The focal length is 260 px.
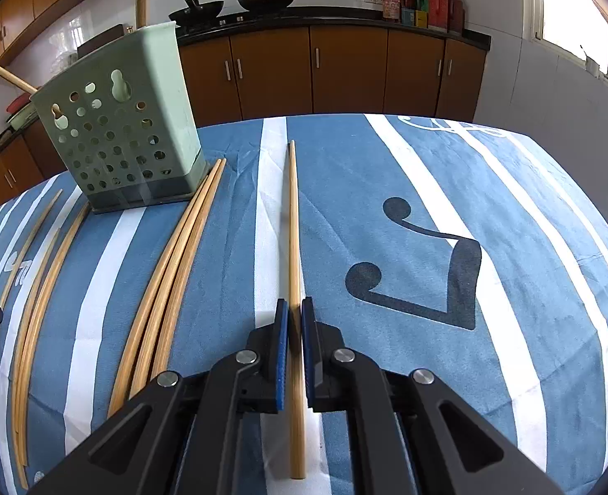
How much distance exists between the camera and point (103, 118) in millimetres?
123

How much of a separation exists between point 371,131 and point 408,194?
0.116m

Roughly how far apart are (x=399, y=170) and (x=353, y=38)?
1.188m

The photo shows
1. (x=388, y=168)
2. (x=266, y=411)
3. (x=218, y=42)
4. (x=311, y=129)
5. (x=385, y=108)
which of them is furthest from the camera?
(x=385, y=108)

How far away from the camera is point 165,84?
12.5 cm

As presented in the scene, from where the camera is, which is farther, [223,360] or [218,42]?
[218,42]

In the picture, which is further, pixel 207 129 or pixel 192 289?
pixel 207 129

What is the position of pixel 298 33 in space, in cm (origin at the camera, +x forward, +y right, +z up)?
(87.6, -1.4, 98.8)

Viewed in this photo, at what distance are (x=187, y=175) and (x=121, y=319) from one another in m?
0.117

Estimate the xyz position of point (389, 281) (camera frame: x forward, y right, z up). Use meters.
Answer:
(0.140, 0.049, -0.020)

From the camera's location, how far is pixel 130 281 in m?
0.143

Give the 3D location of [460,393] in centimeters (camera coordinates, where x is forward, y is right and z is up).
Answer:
(9.5, 7.9, -7.3)

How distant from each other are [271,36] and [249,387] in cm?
129.4

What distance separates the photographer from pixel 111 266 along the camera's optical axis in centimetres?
15.1

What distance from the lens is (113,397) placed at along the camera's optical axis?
8.9 centimetres

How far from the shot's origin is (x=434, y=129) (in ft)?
0.915

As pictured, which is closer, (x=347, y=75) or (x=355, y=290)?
(x=355, y=290)

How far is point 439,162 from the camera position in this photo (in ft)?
0.734

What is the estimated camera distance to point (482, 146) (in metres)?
0.258

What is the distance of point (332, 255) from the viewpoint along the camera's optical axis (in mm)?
154

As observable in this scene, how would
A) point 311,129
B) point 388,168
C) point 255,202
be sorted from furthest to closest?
point 311,129
point 388,168
point 255,202

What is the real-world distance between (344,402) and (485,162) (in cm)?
29.7

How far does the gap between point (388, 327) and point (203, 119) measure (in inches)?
53.34
